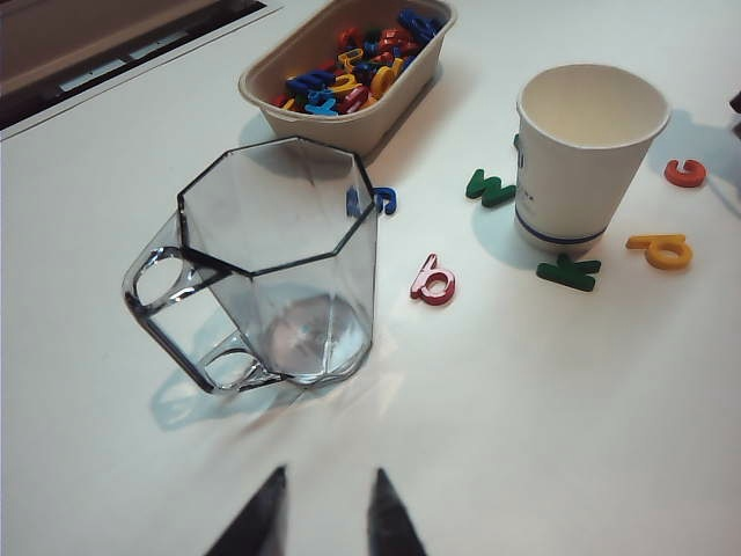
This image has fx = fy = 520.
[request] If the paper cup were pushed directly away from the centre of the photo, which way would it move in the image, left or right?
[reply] right
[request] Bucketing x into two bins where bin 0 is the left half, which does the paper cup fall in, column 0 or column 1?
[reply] column 1
